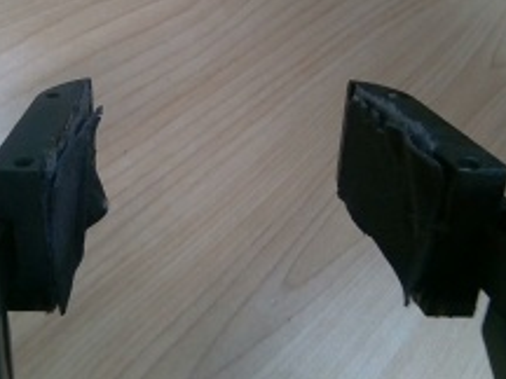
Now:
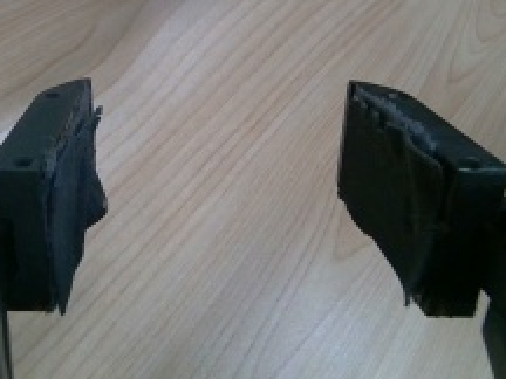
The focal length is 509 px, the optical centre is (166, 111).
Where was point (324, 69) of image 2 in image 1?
[374, 33]
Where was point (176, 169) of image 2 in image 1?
[234, 91]
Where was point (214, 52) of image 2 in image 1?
[275, 1]
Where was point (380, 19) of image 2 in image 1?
[430, 1]
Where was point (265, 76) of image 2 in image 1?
[320, 29]
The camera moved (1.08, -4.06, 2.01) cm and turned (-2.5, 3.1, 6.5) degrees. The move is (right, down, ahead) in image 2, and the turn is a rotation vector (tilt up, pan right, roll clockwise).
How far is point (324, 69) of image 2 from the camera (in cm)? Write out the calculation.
Same point in image 1: (374, 33)
Lens distortion: small
Without the rotation = (374, 33) rotated by (2.5, -3.1, -6.5) degrees = (333, -9)
Parallax in y = -9 - 69 = -78 px
Pixels from centre = -9 - 111 = -120 px
Depth = (focal length * move down - pixels from centre * move ahead) / parallax = (509 * (-4.06) - (-120) * 2.01) / (-78) = (-2066.54 - (-241.2)) / (-78) = -1825.34 / (-78) = 23.4 cm
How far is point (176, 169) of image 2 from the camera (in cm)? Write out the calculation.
Same point in image 1: (234, 91)
Lens distortion: small
Without the rotation = (234, 91) rotated by (2.5, -3.1, -6.5) degrees = (202, 63)
Parallax in y = 63 - 169 = -106 px
Pixels from centre = 63 - 111 = -48 px
Depth = (focal length * move down - pixels from centre * move ahead) / parallax = (509 * (-4.06) - (-48) * 2.01) / (-106) = (-2066.54 - (-96.48)) / (-106) = -1970.06 / (-106) = 18.6 cm
